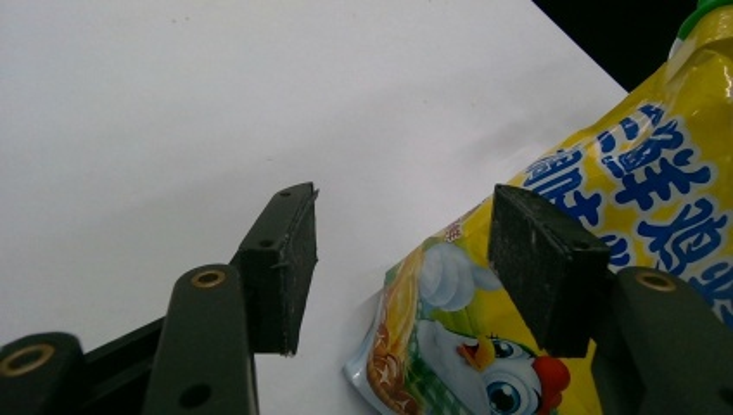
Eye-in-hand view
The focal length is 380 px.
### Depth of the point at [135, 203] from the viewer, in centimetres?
18

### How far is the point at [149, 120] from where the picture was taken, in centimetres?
21

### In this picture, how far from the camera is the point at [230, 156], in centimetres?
22

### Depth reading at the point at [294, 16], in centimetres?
31

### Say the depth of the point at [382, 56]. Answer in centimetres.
33

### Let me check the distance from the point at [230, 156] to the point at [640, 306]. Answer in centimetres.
21

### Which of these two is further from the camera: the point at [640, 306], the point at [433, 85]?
point at [433, 85]

